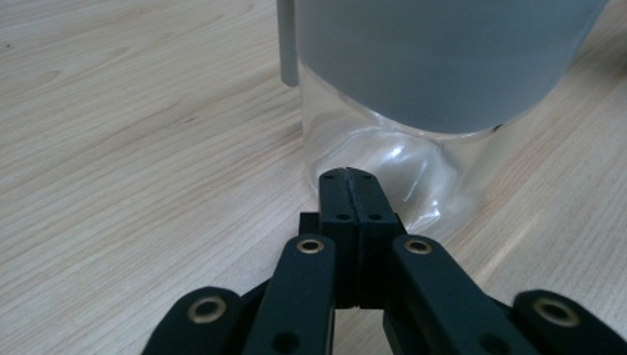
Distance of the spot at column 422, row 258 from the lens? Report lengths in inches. Roughly 2.7 inches.
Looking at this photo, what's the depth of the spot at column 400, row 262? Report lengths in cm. Roughly 6.9 centimeters.
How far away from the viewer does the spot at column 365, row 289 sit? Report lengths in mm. Roughly 85 millimeters.
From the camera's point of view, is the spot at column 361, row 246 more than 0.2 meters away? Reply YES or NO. NO.
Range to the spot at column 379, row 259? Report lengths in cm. Roughly 8.4 centimeters.
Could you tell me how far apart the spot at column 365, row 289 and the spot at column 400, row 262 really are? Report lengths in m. Roughly 0.020 meters.
